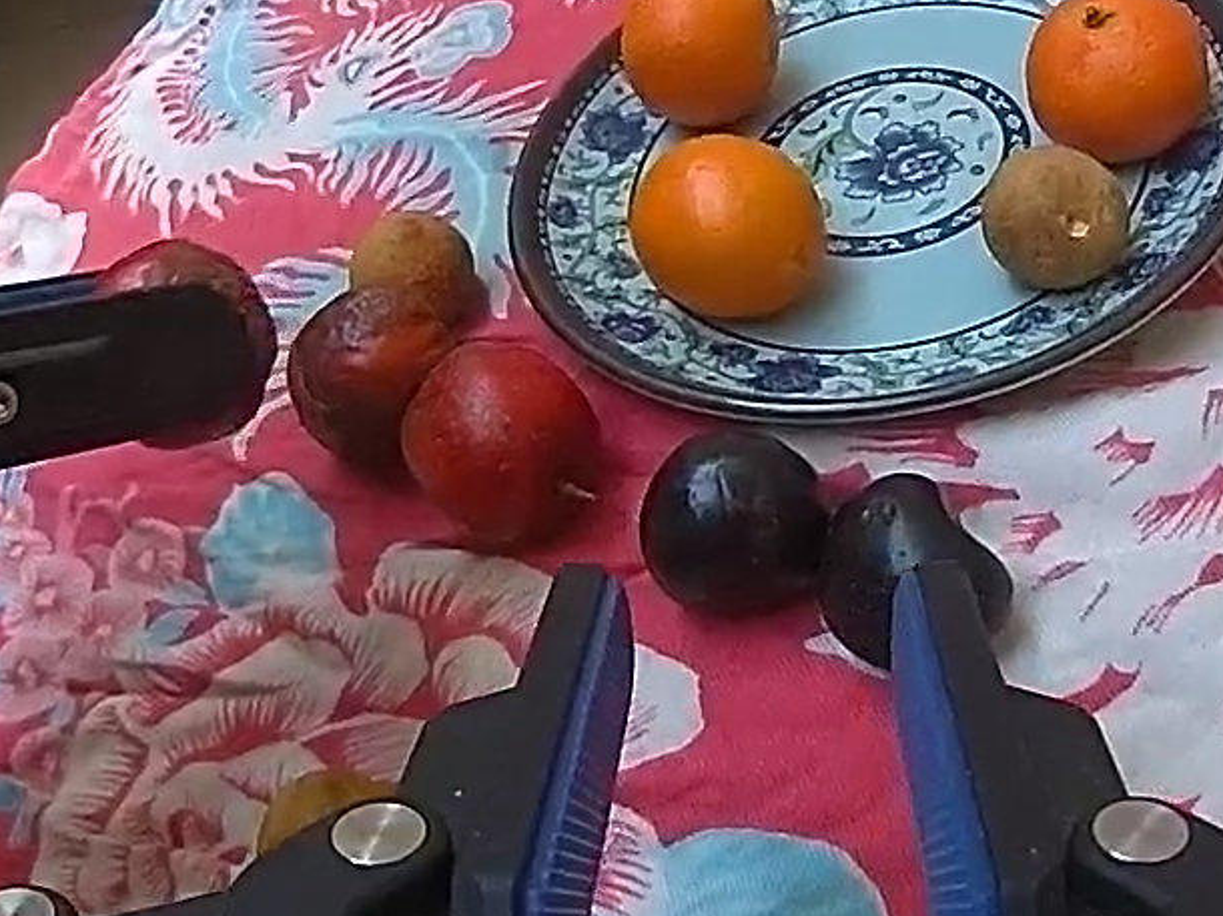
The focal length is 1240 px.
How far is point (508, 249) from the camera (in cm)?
23.6
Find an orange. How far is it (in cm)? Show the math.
Pixel: (726, 225)
Edges: (660, 157), (799, 296)
Size in the image = sqrt((799 - 660)^2 + (296 - 157)^2) = 197 px
Actual size ≈ 3.4 cm
Distance = focal length * actual size / size in the image = 1240 * 3.4 / 197 = 21.4 cm
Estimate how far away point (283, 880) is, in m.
0.071
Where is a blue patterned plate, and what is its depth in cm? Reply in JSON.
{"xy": [905, 25], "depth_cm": 27.4}
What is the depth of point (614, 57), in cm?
27.5
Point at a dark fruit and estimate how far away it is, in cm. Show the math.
Pixel: (738, 524)
Edges: (638, 523), (827, 523)
Size in the image = 827 - 638 = 189 px
Actual size ≈ 2.7 cm
Distance = focal length * actual size / size in the image = 1240 * 2.7 / 189 = 17.7 cm
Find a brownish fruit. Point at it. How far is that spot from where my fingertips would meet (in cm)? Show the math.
Where the fingertips would meet: pixel (781, 622), depth ≈ 12.9 cm
Brownish fruit: pixel (504, 441), depth ≈ 18.5 cm
Ahead = object depth - fingertip depth = 18.5 - 12.9 = 5.6 cm
Right of the fingertips ≈ -4.2 cm
Down from the fingertips ≈ -1.2 cm
Distance = sqrt(ahead^2 + right^2 + down^2) = sqrt(5.6^2 + (-4.2)^2 + (-1.2)^2) = 7.1 cm
